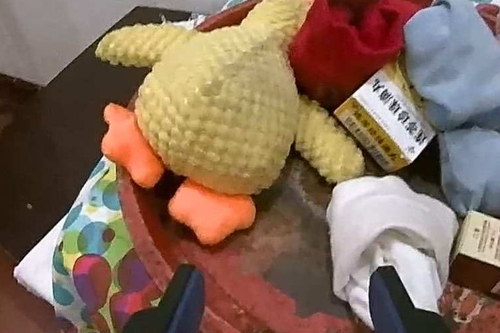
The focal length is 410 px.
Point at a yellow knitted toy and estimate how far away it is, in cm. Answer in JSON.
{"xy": [219, 111], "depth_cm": 18.8}
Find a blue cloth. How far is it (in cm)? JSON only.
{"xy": [453, 59], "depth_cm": 20.2}
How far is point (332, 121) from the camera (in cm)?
25.4
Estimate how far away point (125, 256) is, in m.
0.217
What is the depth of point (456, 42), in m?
0.201
